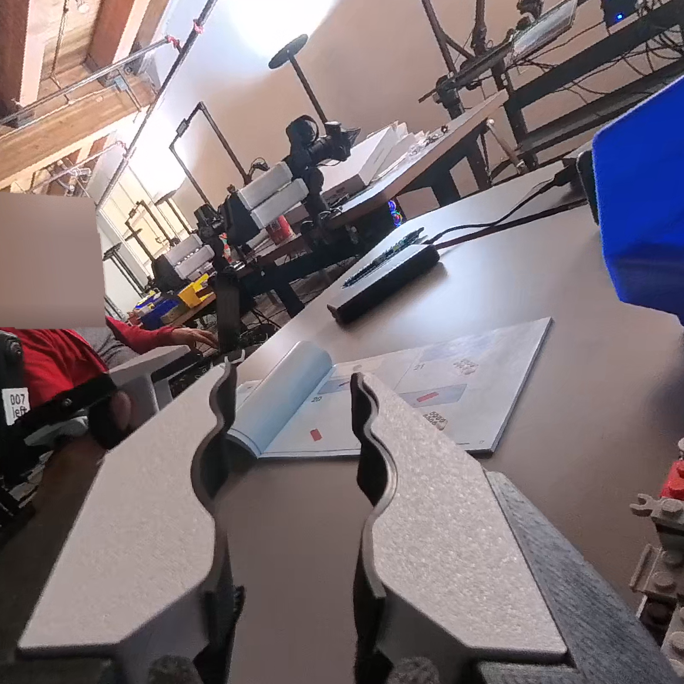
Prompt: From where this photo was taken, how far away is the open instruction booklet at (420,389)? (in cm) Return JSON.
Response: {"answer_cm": 33.2}

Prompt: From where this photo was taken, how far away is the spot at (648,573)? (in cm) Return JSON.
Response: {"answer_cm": 13.8}

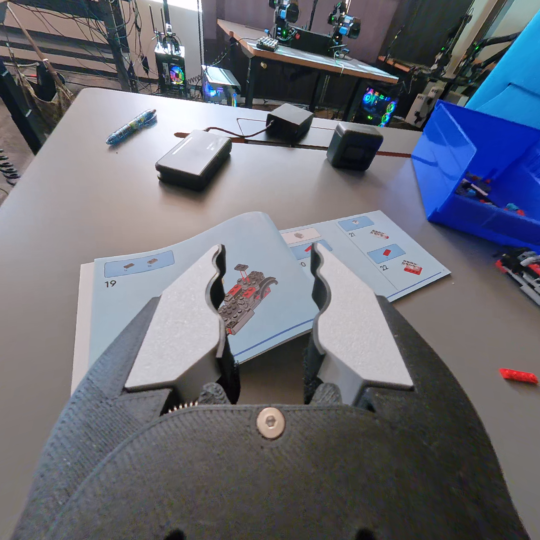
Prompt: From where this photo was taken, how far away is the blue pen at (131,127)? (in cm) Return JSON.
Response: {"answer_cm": 33.9}

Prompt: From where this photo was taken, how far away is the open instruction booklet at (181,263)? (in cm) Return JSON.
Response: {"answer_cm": 20.8}

